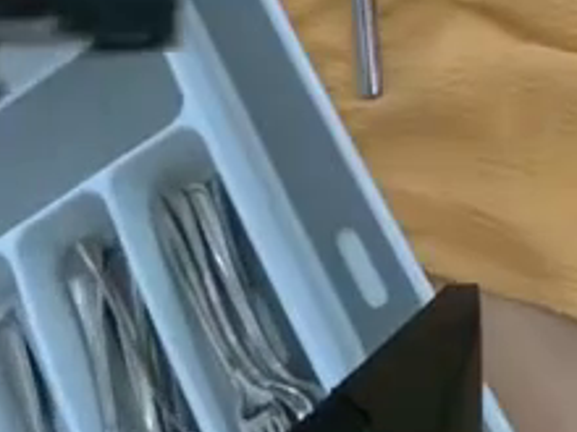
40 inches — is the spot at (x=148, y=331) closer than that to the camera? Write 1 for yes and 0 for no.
1

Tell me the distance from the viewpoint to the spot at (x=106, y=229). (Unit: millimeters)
462 millimeters

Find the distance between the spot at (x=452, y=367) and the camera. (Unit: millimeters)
79 millimeters

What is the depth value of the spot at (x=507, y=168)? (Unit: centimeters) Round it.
40 centimeters

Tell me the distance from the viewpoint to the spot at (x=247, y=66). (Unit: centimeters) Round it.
48 centimeters

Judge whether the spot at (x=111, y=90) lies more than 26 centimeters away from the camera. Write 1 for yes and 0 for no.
1

